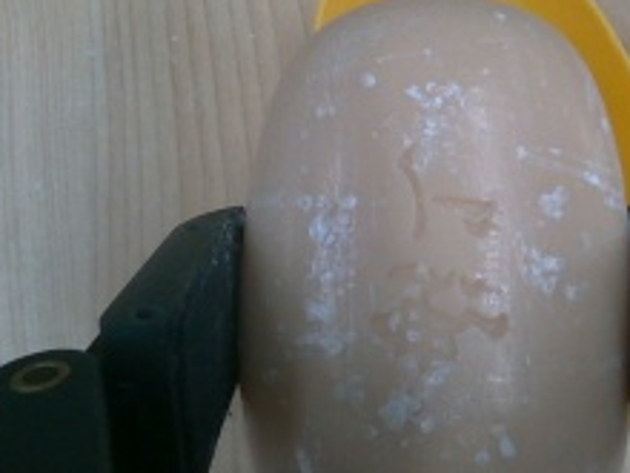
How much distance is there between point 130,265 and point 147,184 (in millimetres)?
24

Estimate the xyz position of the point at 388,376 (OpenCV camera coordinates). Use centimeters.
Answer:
(0.8, 1.5, 6.7)

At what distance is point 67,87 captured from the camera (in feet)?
0.654

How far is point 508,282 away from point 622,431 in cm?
2.6

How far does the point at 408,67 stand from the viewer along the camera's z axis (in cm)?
7.5

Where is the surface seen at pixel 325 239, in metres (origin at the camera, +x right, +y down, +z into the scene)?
(0.001, 0.000, 0.073)

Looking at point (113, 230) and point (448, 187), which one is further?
point (113, 230)

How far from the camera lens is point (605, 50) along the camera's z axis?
0.189 m

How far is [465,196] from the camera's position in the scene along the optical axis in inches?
2.73

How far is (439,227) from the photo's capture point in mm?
69

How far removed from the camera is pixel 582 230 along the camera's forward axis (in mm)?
71

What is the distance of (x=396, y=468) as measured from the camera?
0.218 ft

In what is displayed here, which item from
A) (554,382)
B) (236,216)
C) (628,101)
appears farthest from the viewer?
(628,101)

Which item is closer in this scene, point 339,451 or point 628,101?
point 339,451

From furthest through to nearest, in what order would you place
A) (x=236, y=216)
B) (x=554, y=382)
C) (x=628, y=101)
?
1. (x=628, y=101)
2. (x=236, y=216)
3. (x=554, y=382)

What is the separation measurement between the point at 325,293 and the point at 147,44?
0.509 feet

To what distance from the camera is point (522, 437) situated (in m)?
0.065

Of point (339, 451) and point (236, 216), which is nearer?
point (339, 451)

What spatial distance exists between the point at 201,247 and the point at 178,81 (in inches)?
5.10

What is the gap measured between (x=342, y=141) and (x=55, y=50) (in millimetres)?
159

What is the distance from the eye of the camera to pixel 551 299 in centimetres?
6.8

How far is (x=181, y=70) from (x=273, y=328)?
0.469 feet

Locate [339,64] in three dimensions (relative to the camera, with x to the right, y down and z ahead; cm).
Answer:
(0.3, -2.2, 7.9)
